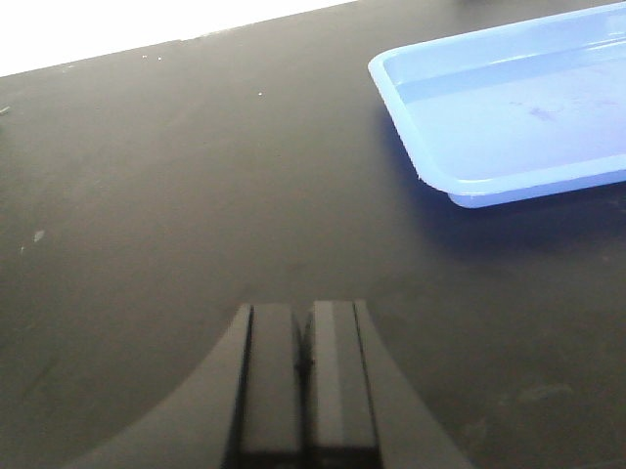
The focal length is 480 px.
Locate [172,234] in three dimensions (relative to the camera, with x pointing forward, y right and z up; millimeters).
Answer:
(359, -98, -15)

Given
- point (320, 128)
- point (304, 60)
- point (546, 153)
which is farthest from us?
point (304, 60)

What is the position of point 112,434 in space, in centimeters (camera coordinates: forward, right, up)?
(23.9, -9.4, -10.9)

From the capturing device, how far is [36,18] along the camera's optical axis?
0.741m

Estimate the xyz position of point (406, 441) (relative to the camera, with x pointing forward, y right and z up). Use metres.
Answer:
(0.069, 0.015, -0.032)

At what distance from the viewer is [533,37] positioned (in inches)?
18.44

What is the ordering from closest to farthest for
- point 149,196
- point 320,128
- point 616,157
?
point 616,157
point 149,196
point 320,128

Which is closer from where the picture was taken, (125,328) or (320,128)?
(125,328)

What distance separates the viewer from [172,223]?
1.217ft

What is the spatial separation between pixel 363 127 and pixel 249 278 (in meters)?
0.193

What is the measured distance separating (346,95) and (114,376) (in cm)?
34.3

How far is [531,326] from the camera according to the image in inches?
9.52

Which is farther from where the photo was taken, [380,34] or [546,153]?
[380,34]

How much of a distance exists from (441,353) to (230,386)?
0.603 ft

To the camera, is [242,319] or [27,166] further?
[27,166]

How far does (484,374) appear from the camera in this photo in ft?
0.743

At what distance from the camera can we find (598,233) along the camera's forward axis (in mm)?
281

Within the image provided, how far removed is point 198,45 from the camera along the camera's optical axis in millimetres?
721

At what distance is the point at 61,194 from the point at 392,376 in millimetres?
430

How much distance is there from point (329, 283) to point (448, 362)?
0.083m

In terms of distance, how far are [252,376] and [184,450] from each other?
0.079ft

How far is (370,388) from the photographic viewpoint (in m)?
0.082

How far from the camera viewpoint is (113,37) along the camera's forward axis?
0.767m
